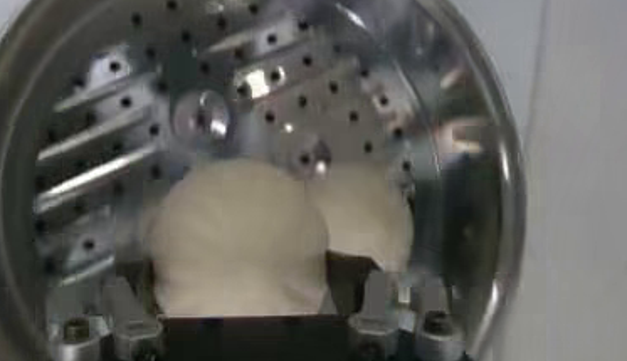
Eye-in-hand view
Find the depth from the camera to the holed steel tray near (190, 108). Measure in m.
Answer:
Around 0.346 m.
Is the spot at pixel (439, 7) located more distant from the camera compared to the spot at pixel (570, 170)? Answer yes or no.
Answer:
No.
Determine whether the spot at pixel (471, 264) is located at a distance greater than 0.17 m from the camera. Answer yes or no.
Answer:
Yes.
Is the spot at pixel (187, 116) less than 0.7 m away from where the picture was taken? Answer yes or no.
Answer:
Yes.
